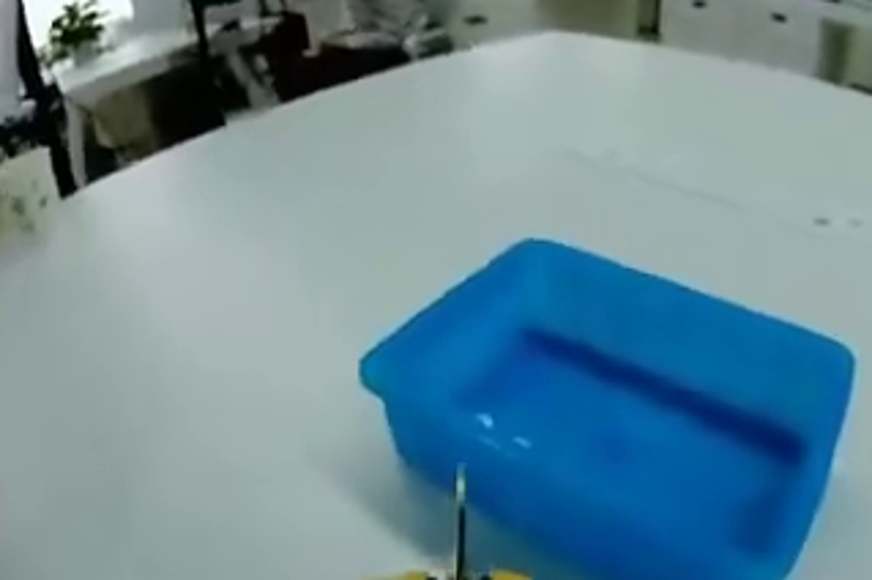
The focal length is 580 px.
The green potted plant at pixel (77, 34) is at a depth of 231.2 cm.
